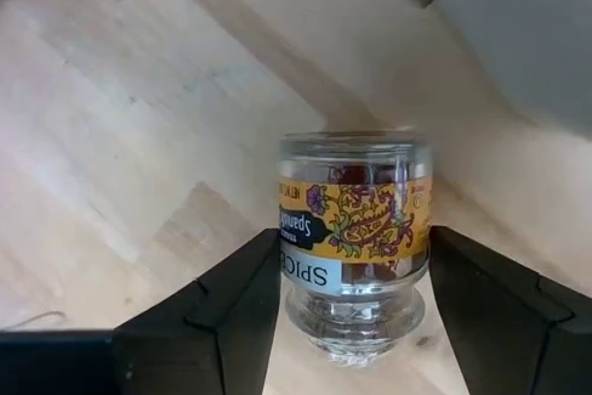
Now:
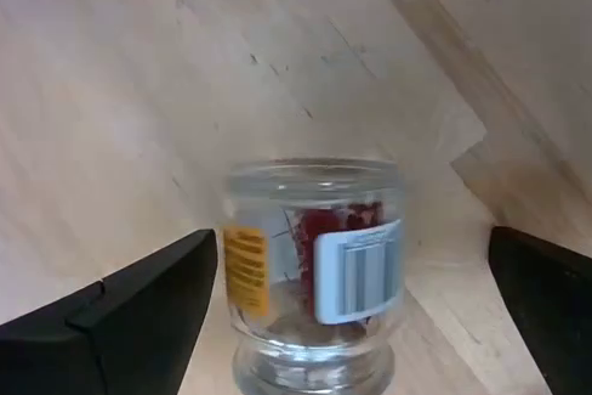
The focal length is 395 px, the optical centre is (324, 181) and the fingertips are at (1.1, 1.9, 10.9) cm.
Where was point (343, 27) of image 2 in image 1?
[196, 60]
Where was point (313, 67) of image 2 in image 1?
[181, 96]
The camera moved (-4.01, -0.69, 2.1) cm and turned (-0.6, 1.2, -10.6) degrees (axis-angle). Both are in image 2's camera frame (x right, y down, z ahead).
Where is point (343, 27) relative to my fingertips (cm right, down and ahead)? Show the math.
In image 1: (196, 60)
Lens distortion: small
Corrected for the turn = (196, 60) rotated by (0.6, -1.2, 10.6) degrees = (212, 32)
Disparity in x = 212 - 343 = -131 px
Pixels from centre = 212 - 324 = -112 px
Depth = (focal length * move right - pixels from centre * move ahead) / disparity = (395 * (-4.01) - (-112) * 2.1) / (-131) = (-1583.95 - (-235.2)) / (-131) = -1348.75 / (-131) = 10.3 cm
Right of the camera = (x - centre x) * depth / focal length = (343 - 324) * 10.3 / 395 = 0.5 cm
Down from the camera = (y - centre y) * depth / focal length = (27 - 181) * 10.3 / 395 = -4.0 cm
Offset = (right, down, depth) - fingertips = (0.5, -4.0, 10.3) - (1.1, 1.9, 10.9) = (-0.6, -5.9, -0.6) cm
Between the fingers? no
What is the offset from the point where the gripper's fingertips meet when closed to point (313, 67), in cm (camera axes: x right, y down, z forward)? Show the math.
In image 1: (181, 96)
Lens distortion: small
Corrected for the turn = (181, 96) rotated by (0.6, -1.2, 10.6) degrees = (190, 65)
Disparity in x = 190 - 313 = -123 px
Pixels from centre = 190 - 324 = -134 px
Depth = (focal length * move right - pixels from centre * move ahead) / disparity = (395 * (-4.01) - (-134) * 2.1) / (-123) = (-1583.95 - (-281.4)) / (-123) = -1302.55 / (-123) = 10.6 cm
Right of the camera = (x - centre x) * depth / focal length = (313 - 324) * 10.6 / 395 = -0.3 cm
Down from the camera = (y - centre y) * depth / focal length = (67 - 181) * 10.6 / 395 = -3.1 cm
Offset = (right, down, depth) - fingertips = (-0.3, -3.1, 10.6) - (1.1, 1.9, 10.9) = (-1.4, -5.0, -0.3) cm
Between the fingers? no
